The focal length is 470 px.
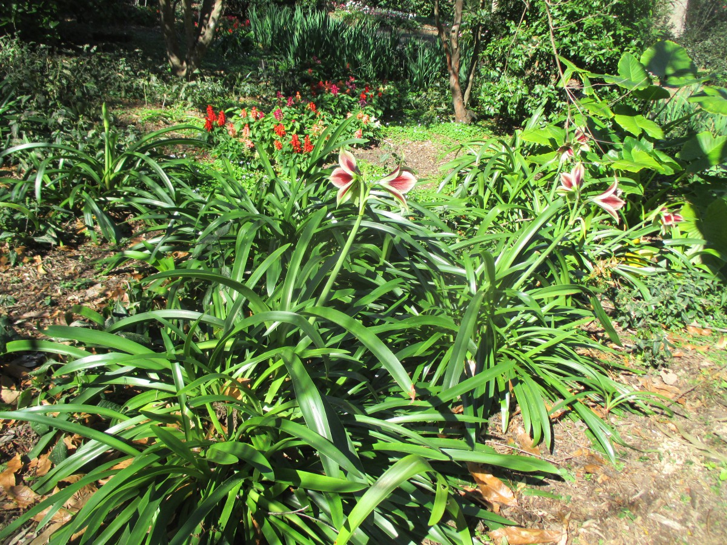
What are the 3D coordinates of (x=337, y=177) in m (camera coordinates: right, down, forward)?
(-0.09, -0.32, 1.60)

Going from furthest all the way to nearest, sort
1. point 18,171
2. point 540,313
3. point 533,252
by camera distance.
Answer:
point 18,171
point 533,252
point 540,313

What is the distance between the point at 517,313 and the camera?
257 centimetres

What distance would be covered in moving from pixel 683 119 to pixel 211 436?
13.9ft

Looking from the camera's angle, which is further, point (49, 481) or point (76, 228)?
point (76, 228)

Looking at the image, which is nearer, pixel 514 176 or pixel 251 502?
pixel 251 502

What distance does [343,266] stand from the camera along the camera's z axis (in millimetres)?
2270

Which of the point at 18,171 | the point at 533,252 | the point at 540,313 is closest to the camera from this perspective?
the point at 540,313

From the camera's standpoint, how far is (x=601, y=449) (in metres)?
2.20

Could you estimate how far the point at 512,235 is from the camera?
2.79m

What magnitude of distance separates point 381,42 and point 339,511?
810 cm

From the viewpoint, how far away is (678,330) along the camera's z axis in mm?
3176

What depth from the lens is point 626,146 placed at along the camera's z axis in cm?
377

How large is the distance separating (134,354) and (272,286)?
1.98ft

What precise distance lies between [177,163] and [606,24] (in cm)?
546

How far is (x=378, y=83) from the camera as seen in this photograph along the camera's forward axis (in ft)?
23.3

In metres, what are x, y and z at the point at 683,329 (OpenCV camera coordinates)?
(2.19, 0.39, 3.20)

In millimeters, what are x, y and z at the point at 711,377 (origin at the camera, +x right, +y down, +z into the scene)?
(2084, 629, 2795)

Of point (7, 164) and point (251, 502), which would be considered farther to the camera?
point (7, 164)

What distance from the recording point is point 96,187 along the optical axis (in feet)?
10.7

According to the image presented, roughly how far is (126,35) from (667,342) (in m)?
9.02

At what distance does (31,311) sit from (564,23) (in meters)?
6.11

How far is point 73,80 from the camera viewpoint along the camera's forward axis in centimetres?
472
